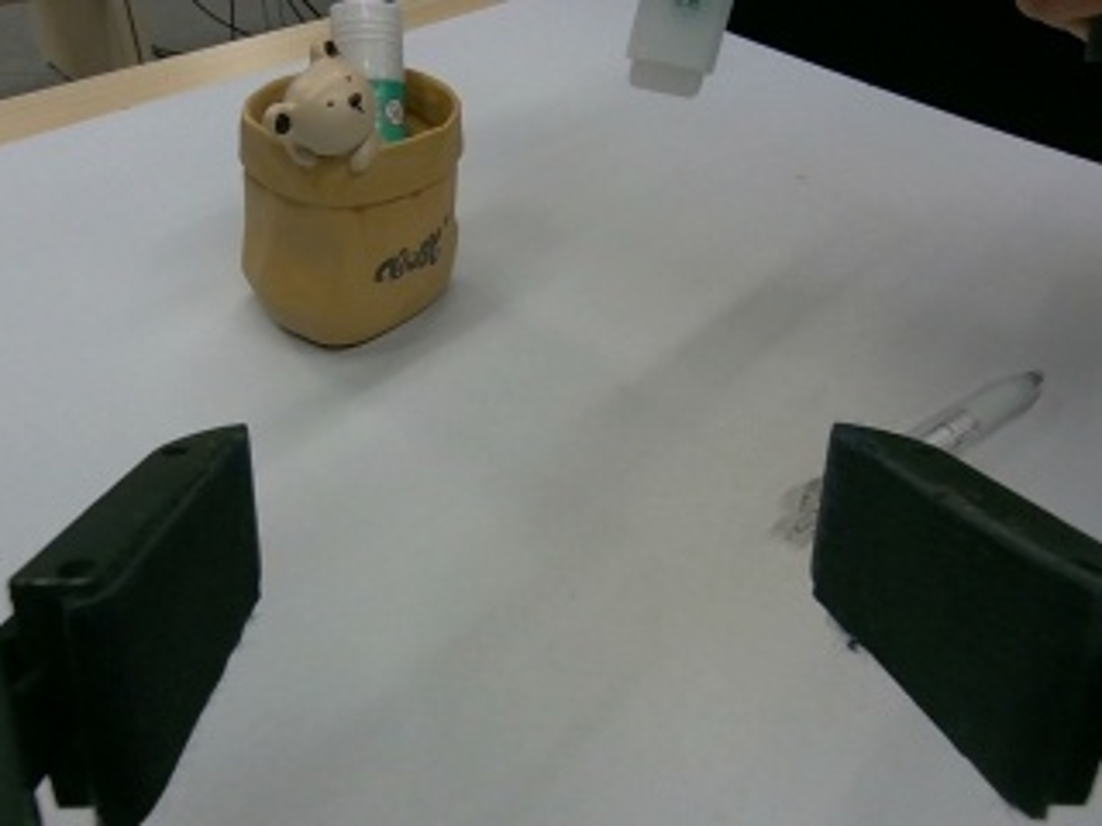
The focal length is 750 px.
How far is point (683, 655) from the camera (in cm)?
20.9
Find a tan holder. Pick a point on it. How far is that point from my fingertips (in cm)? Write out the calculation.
Where the fingertips would meet: pixel (541, 463), depth ≈ 11.4 cm
Tan holder: pixel (349, 249), depth ≈ 25.4 cm
Forward = object depth - fingertip depth = 25.4 - 11.4 = 14.0 cm
Right of the fingertips ≈ -5.3 cm
Down from the fingertips ≈ -6.3 cm
Distance = √(forward² + right² + down²) = √(14.0² + (-5.3)² + (-6.3)²) = 16.2 cm
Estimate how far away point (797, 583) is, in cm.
22.8
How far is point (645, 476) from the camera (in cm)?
25.3
